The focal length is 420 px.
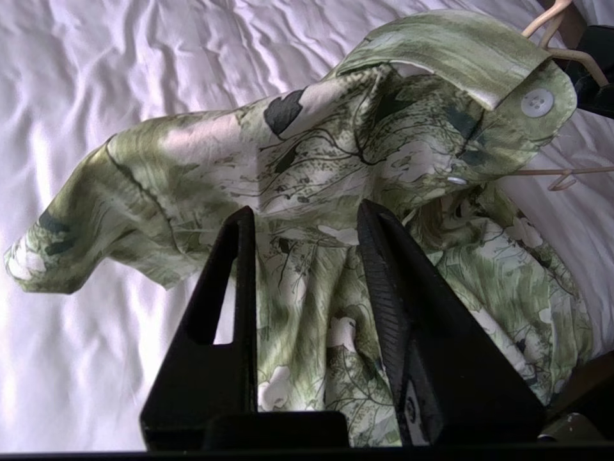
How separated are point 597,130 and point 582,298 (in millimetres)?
295

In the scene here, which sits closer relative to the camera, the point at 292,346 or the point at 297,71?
the point at 292,346

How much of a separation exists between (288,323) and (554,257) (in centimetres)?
37.4

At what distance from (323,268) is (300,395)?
0.134 m

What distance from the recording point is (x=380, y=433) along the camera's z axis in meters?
0.447

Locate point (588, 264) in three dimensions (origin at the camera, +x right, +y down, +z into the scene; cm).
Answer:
(37.4, 4.5, 58.9)

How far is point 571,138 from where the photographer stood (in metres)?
0.675

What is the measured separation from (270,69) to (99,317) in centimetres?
39.4

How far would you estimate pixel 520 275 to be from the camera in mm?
557

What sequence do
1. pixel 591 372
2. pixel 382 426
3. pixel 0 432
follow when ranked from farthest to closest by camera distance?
pixel 591 372, pixel 382 426, pixel 0 432

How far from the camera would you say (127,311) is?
0.423 m

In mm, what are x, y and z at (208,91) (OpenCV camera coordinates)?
(-132, -185, 547)

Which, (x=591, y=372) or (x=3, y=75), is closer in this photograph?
(x=3, y=75)

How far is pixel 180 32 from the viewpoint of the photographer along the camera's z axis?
1.866ft

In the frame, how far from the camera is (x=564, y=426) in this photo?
48.9cm

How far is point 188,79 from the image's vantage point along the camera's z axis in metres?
0.545

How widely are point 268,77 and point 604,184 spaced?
51.0 cm

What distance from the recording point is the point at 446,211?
51.3cm

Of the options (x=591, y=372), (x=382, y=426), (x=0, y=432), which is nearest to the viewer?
(x=0, y=432)

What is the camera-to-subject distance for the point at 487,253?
1.820 ft

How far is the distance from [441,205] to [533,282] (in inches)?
6.63

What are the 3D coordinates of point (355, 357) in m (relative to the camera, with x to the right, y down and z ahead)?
(0.051, 0.137, 0.451)

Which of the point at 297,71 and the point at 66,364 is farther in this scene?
the point at 297,71
